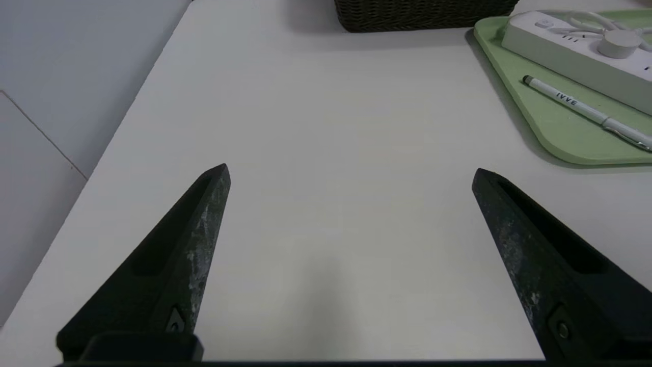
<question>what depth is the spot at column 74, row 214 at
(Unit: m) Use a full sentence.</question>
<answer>The estimated depth of the spot at column 74, row 214 from the camera is 0.28 m.</answer>
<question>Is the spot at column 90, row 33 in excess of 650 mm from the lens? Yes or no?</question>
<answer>No</answer>
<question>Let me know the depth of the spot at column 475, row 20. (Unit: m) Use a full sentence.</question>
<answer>The spot at column 475, row 20 is at a depth of 0.45 m.</answer>
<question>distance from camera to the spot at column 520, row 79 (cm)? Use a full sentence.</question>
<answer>Measured from the camera, the spot at column 520, row 79 is 37 cm away.</answer>
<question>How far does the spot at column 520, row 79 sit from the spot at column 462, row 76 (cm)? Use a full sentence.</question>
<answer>The actual distance between the spot at column 462, row 76 and the spot at column 520, row 79 is close to 6 cm.</answer>
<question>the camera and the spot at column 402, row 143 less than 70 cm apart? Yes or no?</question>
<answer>Yes</answer>
